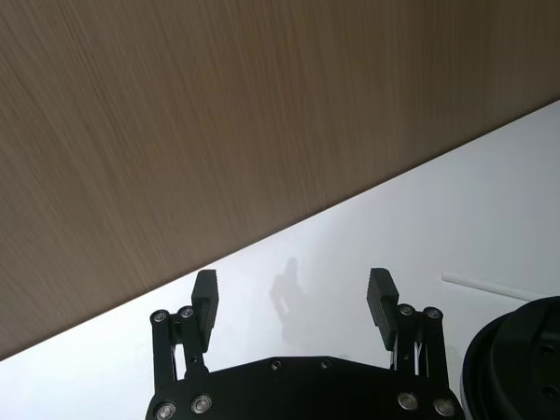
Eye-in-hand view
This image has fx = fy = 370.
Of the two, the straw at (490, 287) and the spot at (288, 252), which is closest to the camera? I'd say the straw at (490, 287).
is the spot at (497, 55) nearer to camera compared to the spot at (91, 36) No
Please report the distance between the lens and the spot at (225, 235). 409 millimetres or so.
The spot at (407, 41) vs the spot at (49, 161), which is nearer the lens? Pretty sure it's the spot at (49, 161).
